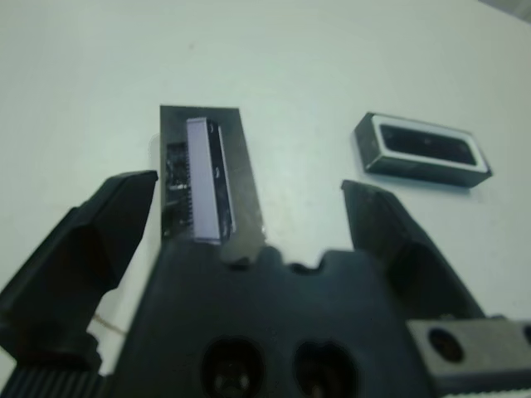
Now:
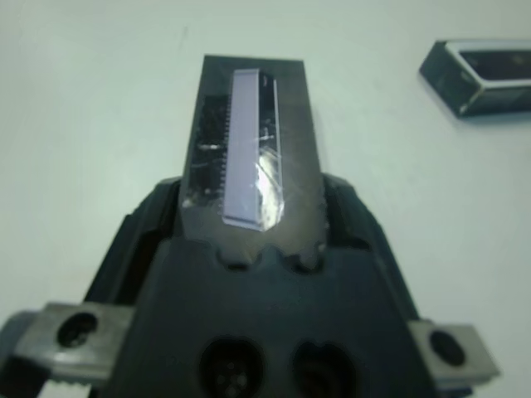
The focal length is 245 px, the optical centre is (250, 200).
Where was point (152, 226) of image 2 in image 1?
on the gripper
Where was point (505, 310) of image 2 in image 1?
hidden
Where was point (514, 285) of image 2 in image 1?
hidden
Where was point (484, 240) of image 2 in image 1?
hidden
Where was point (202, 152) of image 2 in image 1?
moved
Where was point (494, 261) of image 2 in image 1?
hidden
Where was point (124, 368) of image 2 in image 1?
on the gripper
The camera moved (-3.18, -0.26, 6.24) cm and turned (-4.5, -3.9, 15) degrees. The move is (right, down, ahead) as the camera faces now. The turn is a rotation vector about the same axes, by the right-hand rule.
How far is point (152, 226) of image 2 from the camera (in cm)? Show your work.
Match in image 1: it moves with the camera, so can't triangulate
Estimated depth ≈ 7.8 cm
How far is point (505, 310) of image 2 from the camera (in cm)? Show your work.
Match in image 1: hidden, so can't triangulate
Estimated depth ≈ 12.4 cm
